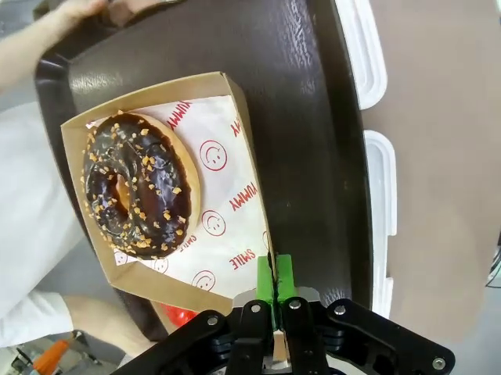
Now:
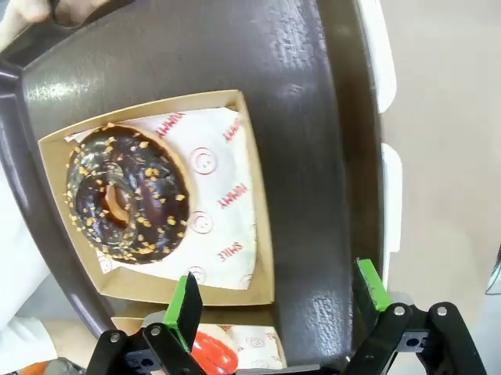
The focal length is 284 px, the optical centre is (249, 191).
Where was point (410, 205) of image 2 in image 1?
[408, 193]
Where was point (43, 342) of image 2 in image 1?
[62, 316]
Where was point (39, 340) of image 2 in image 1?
[58, 313]
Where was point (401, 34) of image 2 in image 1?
[396, 34]
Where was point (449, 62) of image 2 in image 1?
[443, 59]
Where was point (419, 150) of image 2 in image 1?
[416, 141]
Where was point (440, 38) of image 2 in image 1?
[434, 36]
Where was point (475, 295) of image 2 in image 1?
[475, 288]
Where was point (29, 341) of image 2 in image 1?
[48, 313]
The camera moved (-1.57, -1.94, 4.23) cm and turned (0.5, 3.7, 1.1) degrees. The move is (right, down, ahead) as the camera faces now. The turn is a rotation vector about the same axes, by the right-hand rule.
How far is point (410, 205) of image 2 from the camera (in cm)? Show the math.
Same point in image 1: (408, 193)
Lens distortion: too large to triangulate
Depth by eye ~ 39.3 cm
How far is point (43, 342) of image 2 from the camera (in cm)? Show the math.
Same point in image 1: (62, 316)
Lens distortion: too large to triangulate
Depth by eye ~ 35.1 cm
